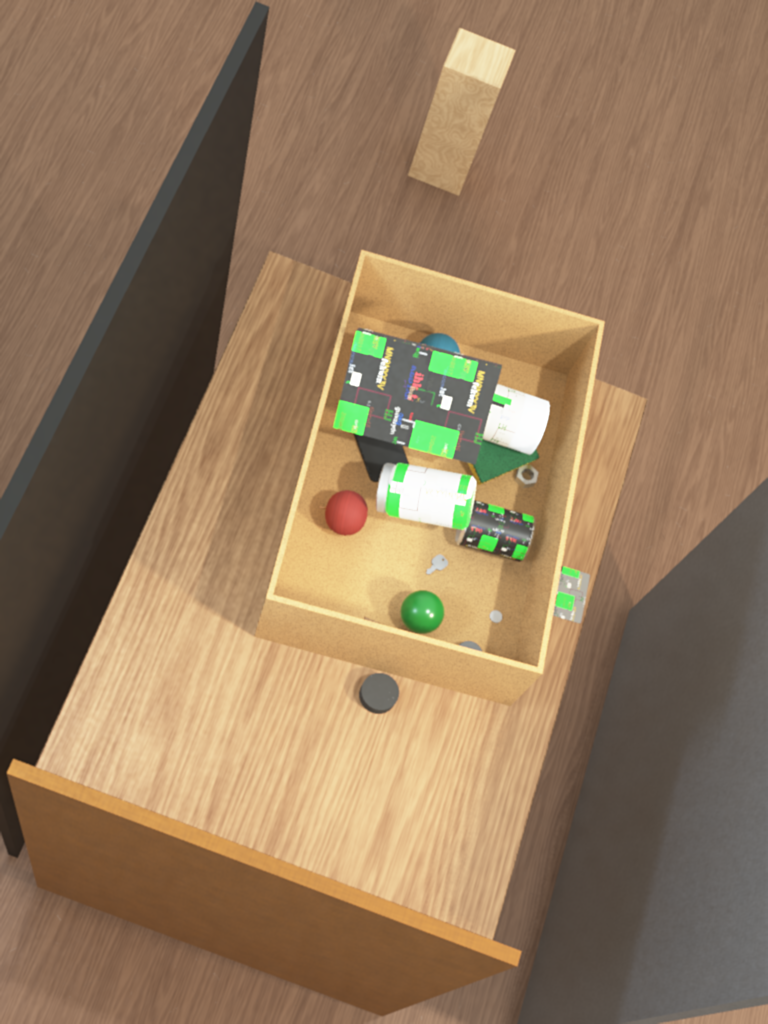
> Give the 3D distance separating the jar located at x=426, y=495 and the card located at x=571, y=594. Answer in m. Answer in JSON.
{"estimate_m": 0.31}
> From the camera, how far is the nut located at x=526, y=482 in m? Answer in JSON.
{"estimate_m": 2.25}
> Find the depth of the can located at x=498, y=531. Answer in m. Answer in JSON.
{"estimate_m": 2.15}
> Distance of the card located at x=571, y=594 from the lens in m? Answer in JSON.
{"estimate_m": 2.21}
